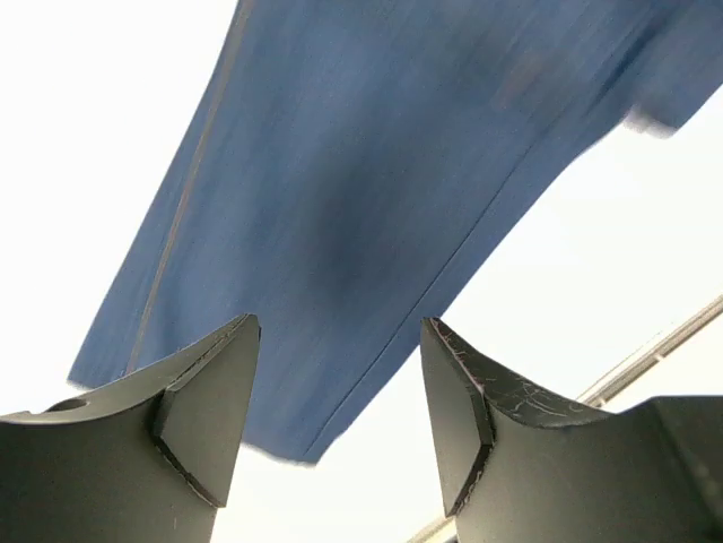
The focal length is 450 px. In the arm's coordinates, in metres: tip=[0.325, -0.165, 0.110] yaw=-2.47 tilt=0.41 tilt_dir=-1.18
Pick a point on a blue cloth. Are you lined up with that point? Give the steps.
Blue cloth: pixel (373, 140)
Spot straight below the gripper: (323, 224)
Gap right in the picture ≈ 0.026 m
Gap up in the picture ≈ 0.042 m
Picture right, in the arm's axes = (cos(yaw), sin(yaw)) = (cos(-2.47), sin(-2.47)) = (-0.783, -0.622)
Picture up, in the arm's axes = (-sin(yaw), cos(yaw)) = (0.622, -0.783)
Move = gap right · picture right + gap up · picture up = 0.026 · (-0.783, -0.622) + 0.042 · (0.622, -0.783) = (0.006, -0.049) m
New position = tip + move = (0.325, -0.165) + (0.006, -0.049) = (0.331, -0.214) m
Distance to move = √(0.006² + (-0.049)²) = 0.049 m
Lined up (within 0.02 m)? 0.049 ≥ 0.02, so no
